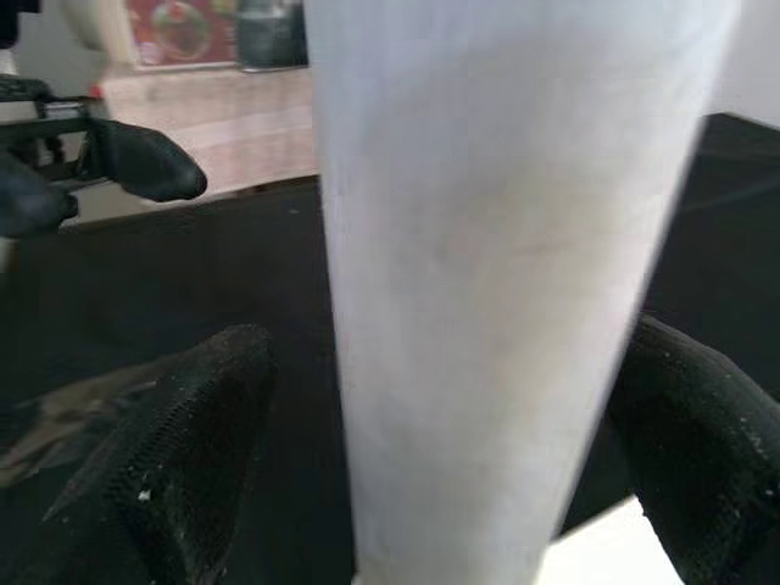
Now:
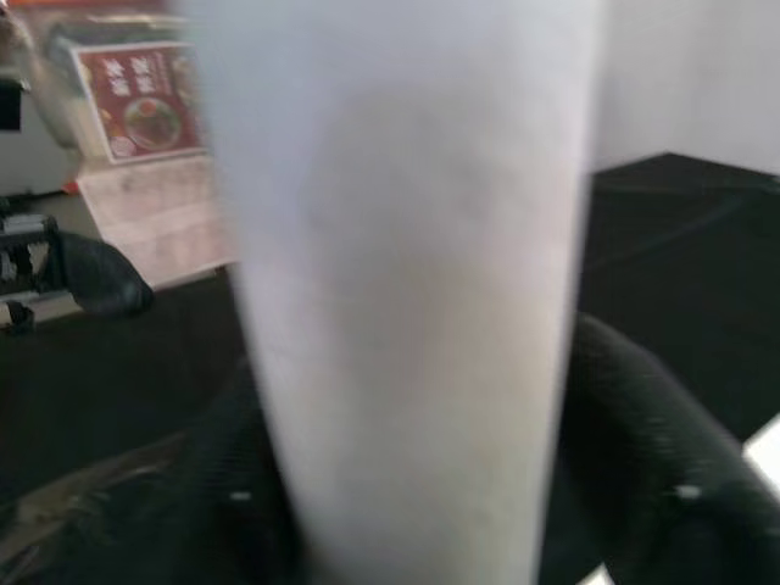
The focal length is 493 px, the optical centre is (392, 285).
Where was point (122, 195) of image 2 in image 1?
[147, 105]
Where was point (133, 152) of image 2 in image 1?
[160, 60]
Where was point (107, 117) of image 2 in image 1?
[136, 19]
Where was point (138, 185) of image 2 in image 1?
[164, 96]
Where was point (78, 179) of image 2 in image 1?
[103, 84]
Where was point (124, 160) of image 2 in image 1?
[151, 67]
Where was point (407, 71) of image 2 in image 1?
out of view
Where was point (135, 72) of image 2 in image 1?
out of view
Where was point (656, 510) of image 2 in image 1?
on the gripper
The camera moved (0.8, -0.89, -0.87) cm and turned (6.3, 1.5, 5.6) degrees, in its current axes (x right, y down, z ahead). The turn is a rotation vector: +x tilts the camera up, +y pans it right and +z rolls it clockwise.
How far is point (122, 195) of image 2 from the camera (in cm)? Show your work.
Match in image 1: (147, 105)
Lens distortion: small
With the camera's turn undone = (147, 105) rotated by (-6.3, -1.5, -5.6) degrees = (125, 187)
Shift in y = 187 - 195 = -8 px, too small to triangulate
Depth by eye ≈ 62.8 cm
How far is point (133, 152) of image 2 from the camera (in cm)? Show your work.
Match in image 1: (160, 60)
Lens distortion: small
With the camera's turn undone = (160, 60) rotated by (-6.3, -1.5, -5.6) degrees = (136, 143)
Shift in y = 143 - 152 = -9 px, too small to triangulate
Depth by eye ≈ 62.2 cm
